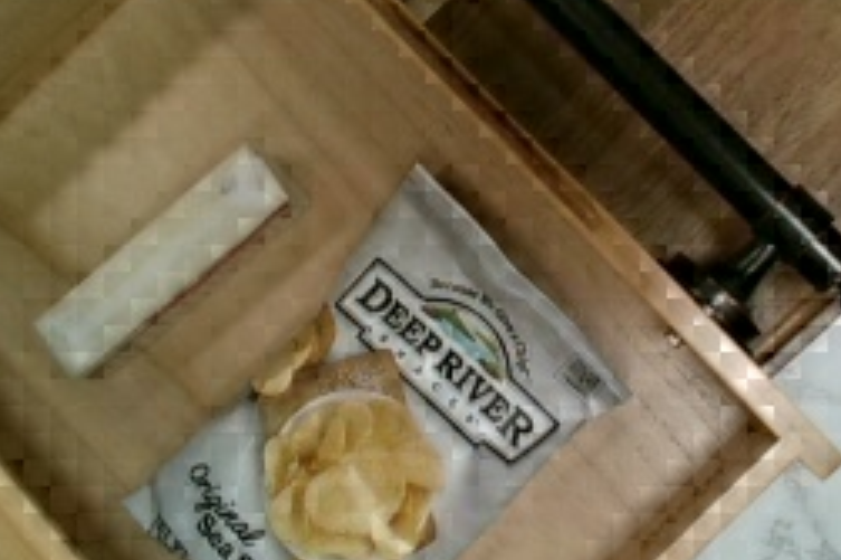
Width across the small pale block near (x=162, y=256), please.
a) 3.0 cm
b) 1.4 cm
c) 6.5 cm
a

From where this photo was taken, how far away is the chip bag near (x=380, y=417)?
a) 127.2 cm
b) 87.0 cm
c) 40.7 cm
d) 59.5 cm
c

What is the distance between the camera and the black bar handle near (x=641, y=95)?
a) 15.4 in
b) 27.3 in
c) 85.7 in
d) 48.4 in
a

